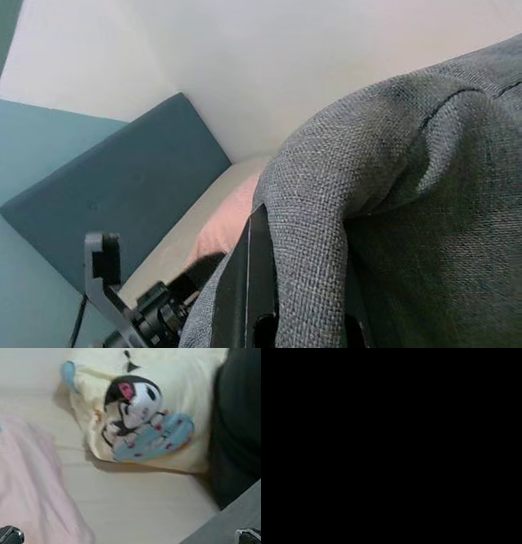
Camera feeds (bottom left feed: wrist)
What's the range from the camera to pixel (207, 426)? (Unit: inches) Depth: 30.2 in.
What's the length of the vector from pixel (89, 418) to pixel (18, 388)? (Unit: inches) I get 8.5 in.
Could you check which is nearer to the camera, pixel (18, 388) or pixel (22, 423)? That's pixel (22, 423).
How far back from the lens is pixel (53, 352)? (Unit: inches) That's 34.2 in.
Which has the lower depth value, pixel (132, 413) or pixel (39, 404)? Pixel (132, 413) is closest.
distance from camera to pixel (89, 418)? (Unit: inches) It's about 31.2 in away.
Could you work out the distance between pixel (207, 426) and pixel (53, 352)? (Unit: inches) roughly 15.2 in
